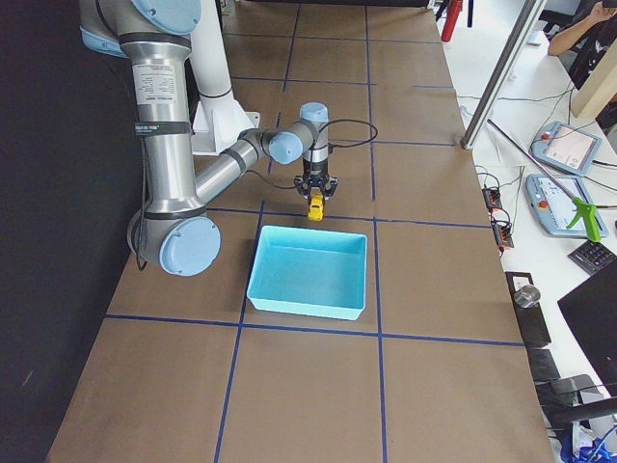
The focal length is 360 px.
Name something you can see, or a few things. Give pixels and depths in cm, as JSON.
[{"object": "black keyboard", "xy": [589, 256], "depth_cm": 126.2}, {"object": "aluminium frame post", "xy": [527, 16], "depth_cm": 102.1}, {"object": "reacher grabber tool green handle", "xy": [588, 208], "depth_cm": 123.1}, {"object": "red cylinder bottle", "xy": [453, 14], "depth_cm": 201.2}, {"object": "metal cylinder weight", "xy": [528, 295], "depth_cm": 109.5}]
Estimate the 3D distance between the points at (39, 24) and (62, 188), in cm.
38.2
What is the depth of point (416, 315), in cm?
103.9
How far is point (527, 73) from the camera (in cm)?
193.9
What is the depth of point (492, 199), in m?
1.377
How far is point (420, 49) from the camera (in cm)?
187.9
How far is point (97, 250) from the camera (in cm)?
115.5
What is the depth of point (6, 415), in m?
0.827
